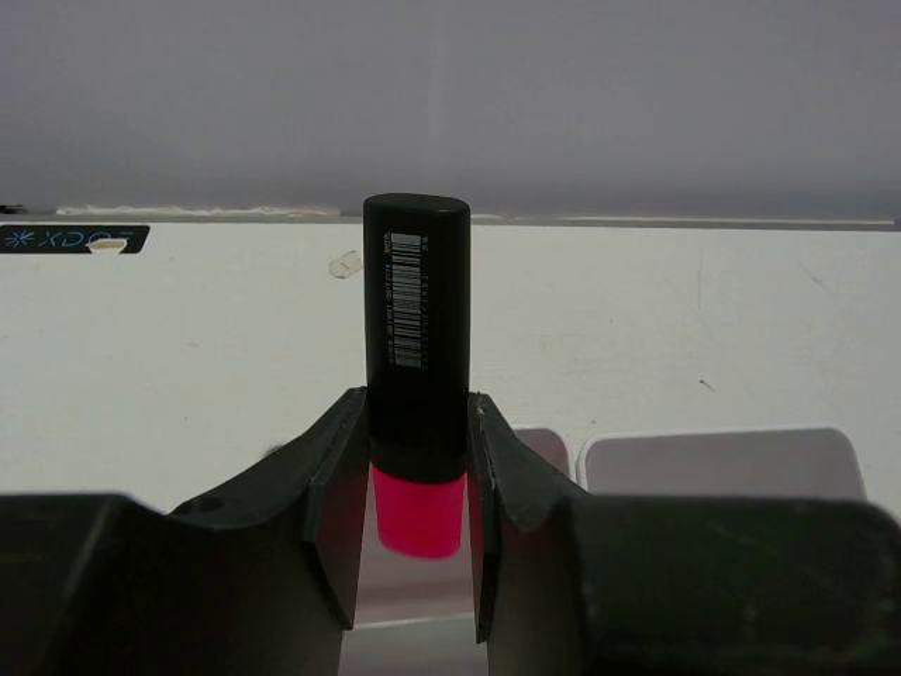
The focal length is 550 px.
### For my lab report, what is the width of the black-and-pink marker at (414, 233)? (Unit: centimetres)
The black-and-pink marker at (414, 233): about 2.4cm.

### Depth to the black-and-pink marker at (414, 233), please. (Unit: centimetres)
Depth: 11.6cm.

